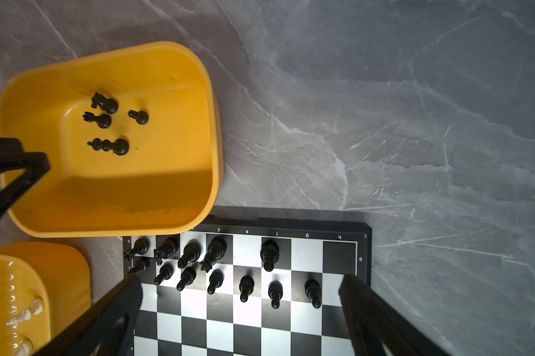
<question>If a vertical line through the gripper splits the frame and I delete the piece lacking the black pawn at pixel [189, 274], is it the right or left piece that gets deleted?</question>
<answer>right</answer>
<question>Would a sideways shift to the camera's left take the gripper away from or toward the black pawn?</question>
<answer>toward</answer>
